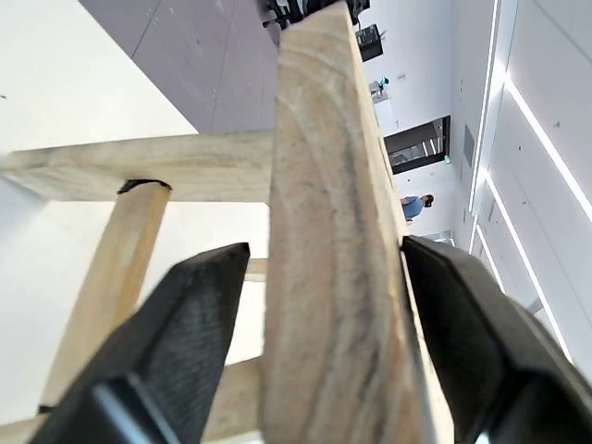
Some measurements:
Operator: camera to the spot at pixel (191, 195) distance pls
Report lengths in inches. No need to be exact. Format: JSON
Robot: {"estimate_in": 7}
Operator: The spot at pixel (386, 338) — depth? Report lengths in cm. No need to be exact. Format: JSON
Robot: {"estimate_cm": 6}
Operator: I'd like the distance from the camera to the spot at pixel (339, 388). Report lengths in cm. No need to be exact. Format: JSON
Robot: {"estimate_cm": 6}
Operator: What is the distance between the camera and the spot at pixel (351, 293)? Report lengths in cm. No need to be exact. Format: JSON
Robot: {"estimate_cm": 7}
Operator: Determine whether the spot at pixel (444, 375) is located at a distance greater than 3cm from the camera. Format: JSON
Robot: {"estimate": true}
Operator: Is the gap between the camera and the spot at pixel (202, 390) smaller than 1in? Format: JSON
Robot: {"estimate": false}
